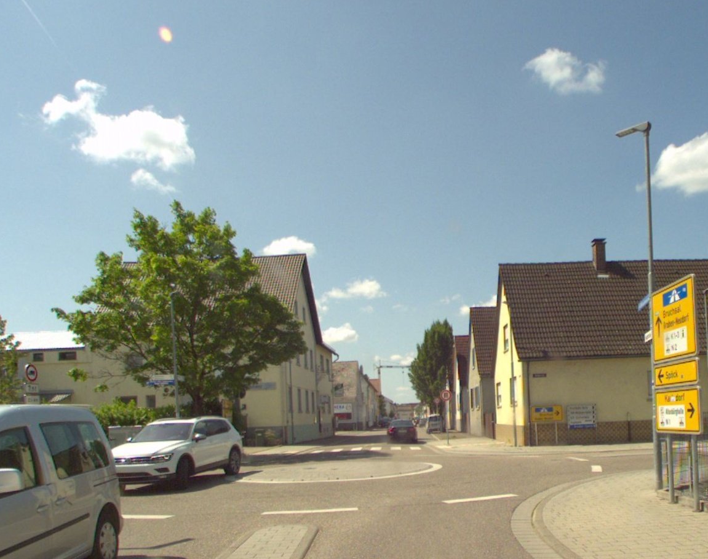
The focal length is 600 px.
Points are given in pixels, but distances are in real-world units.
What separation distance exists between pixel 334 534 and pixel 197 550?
1.66 metres

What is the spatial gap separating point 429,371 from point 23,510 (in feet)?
159

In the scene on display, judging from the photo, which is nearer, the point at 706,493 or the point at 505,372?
the point at 706,493

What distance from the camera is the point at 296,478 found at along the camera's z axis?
14.1m

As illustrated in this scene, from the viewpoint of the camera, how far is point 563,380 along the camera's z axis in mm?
24867

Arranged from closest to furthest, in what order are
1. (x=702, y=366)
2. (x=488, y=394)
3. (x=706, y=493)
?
1. (x=706, y=493)
2. (x=702, y=366)
3. (x=488, y=394)

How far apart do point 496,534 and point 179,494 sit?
8302 mm

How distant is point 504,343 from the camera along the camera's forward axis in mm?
30075

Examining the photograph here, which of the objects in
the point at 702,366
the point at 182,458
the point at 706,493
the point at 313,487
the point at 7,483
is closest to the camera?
the point at 7,483

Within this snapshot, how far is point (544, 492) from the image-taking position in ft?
33.8

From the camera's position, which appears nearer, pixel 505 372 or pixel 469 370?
pixel 505 372

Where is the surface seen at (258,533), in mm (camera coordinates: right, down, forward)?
(-1254, 3258, 7556)

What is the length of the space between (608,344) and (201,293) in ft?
57.5

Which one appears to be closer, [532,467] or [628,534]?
[628,534]

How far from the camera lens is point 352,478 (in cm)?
1369

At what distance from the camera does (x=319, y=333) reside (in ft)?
165

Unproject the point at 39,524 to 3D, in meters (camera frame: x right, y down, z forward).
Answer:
(-2.65, 2.06, 5.13)

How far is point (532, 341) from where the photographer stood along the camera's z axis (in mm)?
25870

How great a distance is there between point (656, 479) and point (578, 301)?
1937 centimetres

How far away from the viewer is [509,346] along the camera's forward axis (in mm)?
28563

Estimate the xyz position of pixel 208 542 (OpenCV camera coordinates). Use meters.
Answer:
(-1.86, 3.30, 7.43)

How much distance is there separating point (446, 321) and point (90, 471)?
4939cm

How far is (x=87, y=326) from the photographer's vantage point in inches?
973
